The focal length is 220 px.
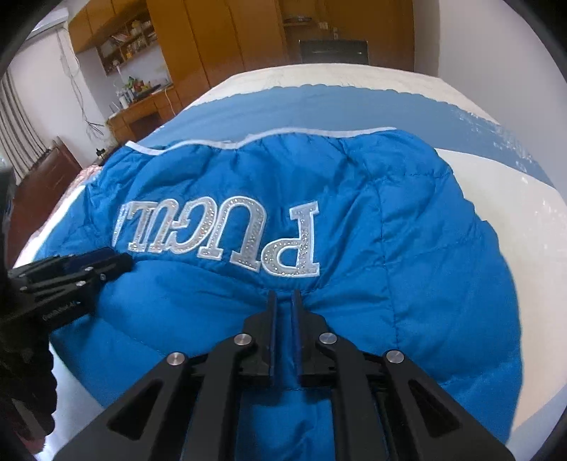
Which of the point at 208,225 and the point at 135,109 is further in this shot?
the point at 135,109

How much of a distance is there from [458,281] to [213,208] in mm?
167

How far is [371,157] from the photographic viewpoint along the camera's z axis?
151 mm

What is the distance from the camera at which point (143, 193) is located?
184mm

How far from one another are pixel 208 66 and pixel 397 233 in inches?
84.22

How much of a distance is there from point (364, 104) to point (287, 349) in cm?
42.2

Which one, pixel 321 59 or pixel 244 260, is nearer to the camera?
pixel 244 260

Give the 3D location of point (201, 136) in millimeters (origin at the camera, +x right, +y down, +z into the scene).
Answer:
(-144, -181, 335)

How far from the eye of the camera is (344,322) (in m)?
0.100

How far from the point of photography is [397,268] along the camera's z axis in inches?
4.13

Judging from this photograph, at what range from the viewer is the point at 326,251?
125 millimetres

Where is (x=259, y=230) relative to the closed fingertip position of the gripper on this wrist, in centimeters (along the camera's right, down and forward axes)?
(-1.7, -4.2, 1.3)

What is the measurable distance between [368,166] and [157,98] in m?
2.462

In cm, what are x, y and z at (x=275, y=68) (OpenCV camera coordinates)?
(-3.3, -71.1, 70.8)

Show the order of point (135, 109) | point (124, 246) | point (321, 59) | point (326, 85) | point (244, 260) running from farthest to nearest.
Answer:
1. point (135, 109)
2. point (321, 59)
3. point (326, 85)
4. point (124, 246)
5. point (244, 260)

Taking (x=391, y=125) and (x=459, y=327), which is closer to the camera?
(x=459, y=327)

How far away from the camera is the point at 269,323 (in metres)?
0.090

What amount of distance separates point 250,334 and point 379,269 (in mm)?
74

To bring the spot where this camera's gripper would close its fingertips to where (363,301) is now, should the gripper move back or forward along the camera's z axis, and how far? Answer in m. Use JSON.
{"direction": "back", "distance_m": 0.026}

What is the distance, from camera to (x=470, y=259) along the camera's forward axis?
0.297 ft

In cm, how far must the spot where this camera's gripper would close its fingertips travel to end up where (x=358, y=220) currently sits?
6.7

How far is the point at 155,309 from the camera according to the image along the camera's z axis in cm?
10.3

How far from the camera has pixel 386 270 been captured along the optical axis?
0.106m

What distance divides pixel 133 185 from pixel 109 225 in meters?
0.051

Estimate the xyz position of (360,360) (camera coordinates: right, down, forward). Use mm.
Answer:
(27, 42, 64)

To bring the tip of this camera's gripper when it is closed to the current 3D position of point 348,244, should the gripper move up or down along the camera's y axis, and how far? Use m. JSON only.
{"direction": "up", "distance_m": 0.033}

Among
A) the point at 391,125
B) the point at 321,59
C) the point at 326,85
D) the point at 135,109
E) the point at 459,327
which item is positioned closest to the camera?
the point at 459,327
